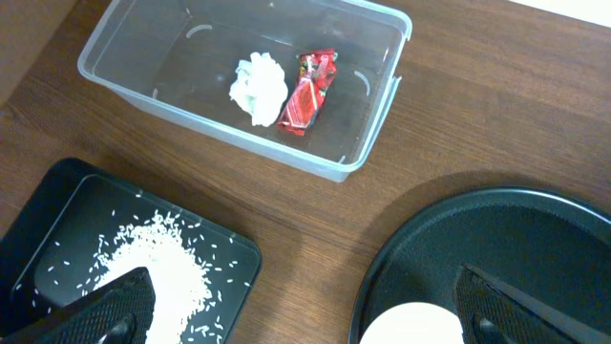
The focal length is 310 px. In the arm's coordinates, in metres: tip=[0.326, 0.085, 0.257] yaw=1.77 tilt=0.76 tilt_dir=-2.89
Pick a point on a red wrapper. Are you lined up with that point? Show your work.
Red wrapper: at (307, 91)
Where the gripper would land, going straight down: (314, 272)
Error right in the picture ≈ -0.007 m
Error up in the picture ≈ 0.208 m
Picture right, in the arm's axes = (cos(yaw), sin(yaw)) = (cos(1.77), sin(1.77)) = (-0.198, 0.980)
Picture up, in the arm's axes = (-sin(yaw), cos(yaw)) = (-0.980, -0.198)
Move = error right * picture right + error up * picture up = -0.007 * (-0.198, 0.980) + 0.208 * (-0.980, -0.198) = (-0.202, -0.048) m
Target = tip + move = (0.326, 0.085) + (-0.202, -0.048) = (0.124, 0.037) m
Length of the move = sqrt((-0.202)^2 + (-0.048)^2) = 0.208 m
Lined up (within 0.02 m)? 0.208 >= 0.02, so no
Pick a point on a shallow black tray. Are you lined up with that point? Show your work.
Shallow black tray: at (57, 210)
Where the gripper would land, going straight down: (314, 272)
Error right in the picture ≈ -0.310 m
Error up in the picture ≈ 0.066 m
Picture right, in the arm's axes = (cos(yaw), sin(yaw)) = (cos(1.77), sin(1.77)) = (-0.198, 0.980)
Picture up, in the arm's axes = (-sin(yaw), cos(yaw)) = (-0.980, -0.198)
Move = error right * picture right + error up * picture up = -0.310 * (-0.198, 0.980) + 0.066 * (-0.980, -0.198) = (-0.003, -0.317) m
Target = tip + move = (0.326, 0.085) + (-0.003, -0.317) = (0.323, -0.232) m
Length of the move = sqrt((-0.003)^2 + (-0.317)^2) = 0.317 m
Lined up (within 0.02 m)? 0.317 >= 0.02, so no
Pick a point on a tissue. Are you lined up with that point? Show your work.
Tissue: at (258, 86)
Where the gripper would land, going straight down: (314, 272)
Error right in the picture ≈ -0.067 m
Error up in the picture ≈ 0.213 m
Picture right, in the arm's axes = (cos(yaw), sin(yaw)) = (cos(1.77), sin(1.77)) = (-0.198, 0.980)
Picture up, in the arm's axes = (-sin(yaw), cos(yaw)) = (-0.980, -0.198)
Move = error right * picture right + error up * picture up = -0.067 * (-0.198, 0.980) + 0.213 * (-0.980, -0.198) = (-0.195, -0.108) m
Target = tip + move = (0.326, 0.085) + (-0.195, -0.108) = (0.131, -0.023) m
Length of the move = sqrt((-0.195)^2 + (-0.108)^2) = 0.223 m
Lined up (within 0.02 m)? 0.223 >= 0.02, so no
